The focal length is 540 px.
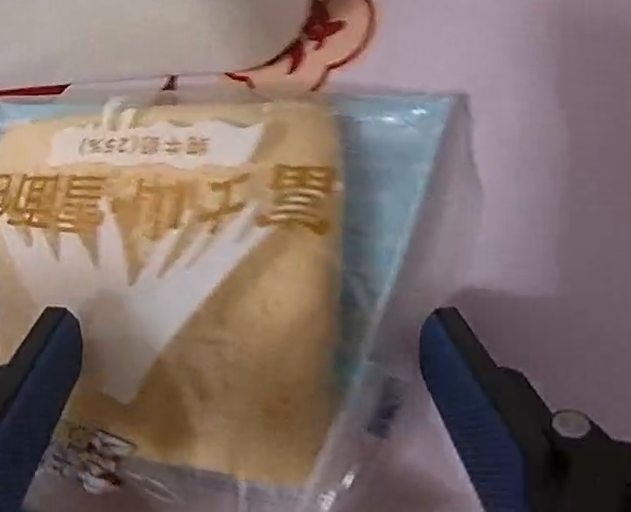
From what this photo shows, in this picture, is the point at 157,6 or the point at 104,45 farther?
the point at 104,45

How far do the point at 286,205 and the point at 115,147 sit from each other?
52 millimetres

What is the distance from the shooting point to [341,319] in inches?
4.45

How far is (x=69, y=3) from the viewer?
0.10m

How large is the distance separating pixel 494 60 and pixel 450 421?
0.09 m

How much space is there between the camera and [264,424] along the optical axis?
0.340 ft

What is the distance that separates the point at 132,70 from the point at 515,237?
118 mm

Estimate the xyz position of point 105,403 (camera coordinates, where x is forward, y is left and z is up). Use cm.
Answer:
(10.8, 4.5, -3.4)

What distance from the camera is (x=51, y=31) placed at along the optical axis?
119mm

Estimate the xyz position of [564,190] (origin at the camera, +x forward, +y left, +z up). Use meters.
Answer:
(0.127, -0.064, 0.015)

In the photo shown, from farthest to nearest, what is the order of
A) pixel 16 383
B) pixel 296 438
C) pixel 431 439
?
pixel 431 439 > pixel 296 438 > pixel 16 383

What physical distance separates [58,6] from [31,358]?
0.264 ft

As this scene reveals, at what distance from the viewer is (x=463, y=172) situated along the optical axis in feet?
0.44

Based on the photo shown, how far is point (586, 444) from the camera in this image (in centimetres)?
7.6

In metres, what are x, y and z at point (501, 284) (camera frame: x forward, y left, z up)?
(0.127, -0.046, -0.008)

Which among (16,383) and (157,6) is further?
(157,6)

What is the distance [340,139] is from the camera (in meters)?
0.12

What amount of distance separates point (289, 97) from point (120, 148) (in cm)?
4.9

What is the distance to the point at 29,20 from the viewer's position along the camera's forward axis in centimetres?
11.1

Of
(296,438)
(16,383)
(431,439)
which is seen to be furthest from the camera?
(431,439)

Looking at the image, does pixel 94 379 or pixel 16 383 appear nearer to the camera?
pixel 16 383

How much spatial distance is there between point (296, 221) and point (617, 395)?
9.2 centimetres

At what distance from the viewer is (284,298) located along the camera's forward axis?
10.8 centimetres
